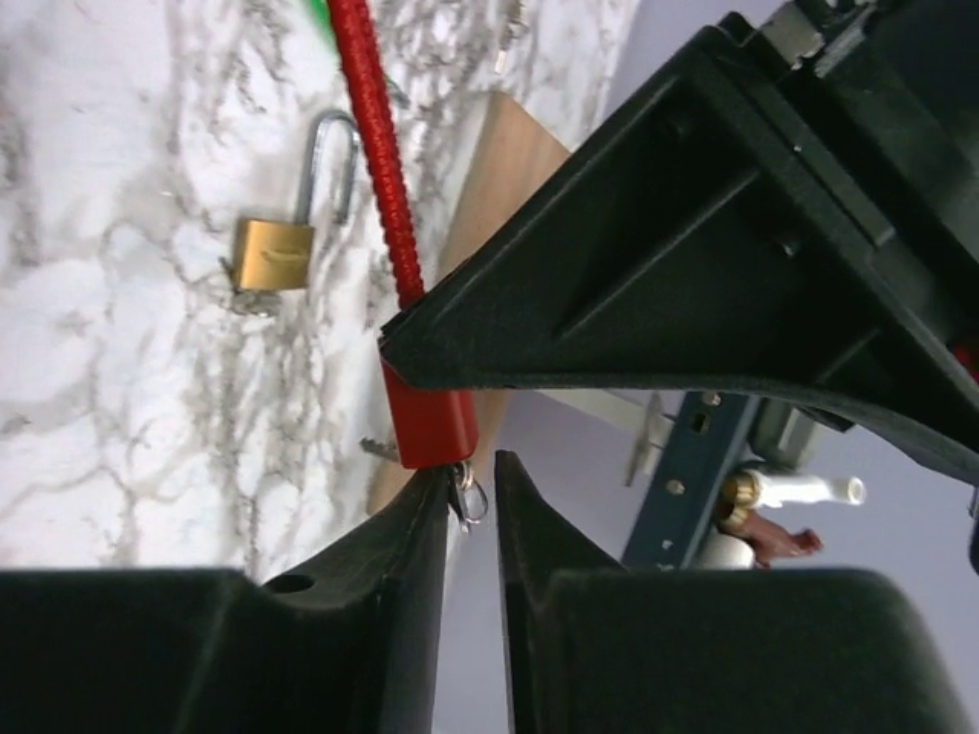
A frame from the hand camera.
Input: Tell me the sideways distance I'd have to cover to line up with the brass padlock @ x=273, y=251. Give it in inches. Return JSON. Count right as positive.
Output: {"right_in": -5.4}
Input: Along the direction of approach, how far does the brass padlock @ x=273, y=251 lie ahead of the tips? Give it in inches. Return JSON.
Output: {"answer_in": 9.3}
